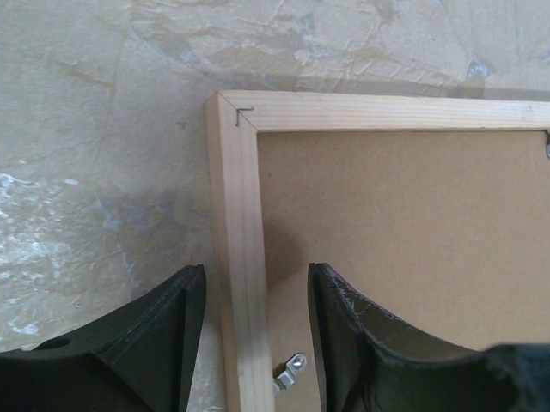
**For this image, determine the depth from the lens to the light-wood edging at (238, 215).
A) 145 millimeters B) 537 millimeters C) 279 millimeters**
A) 145 millimeters

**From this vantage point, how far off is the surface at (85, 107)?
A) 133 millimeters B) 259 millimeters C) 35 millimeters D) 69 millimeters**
A) 133 millimeters

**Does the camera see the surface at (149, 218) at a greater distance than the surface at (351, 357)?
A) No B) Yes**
B) Yes

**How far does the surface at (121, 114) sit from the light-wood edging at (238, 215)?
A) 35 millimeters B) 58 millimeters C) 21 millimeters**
B) 58 millimeters

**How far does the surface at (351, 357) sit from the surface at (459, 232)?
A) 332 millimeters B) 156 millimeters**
B) 156 millimeters

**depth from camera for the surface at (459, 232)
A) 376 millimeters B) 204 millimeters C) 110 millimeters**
B) 204 millimeters

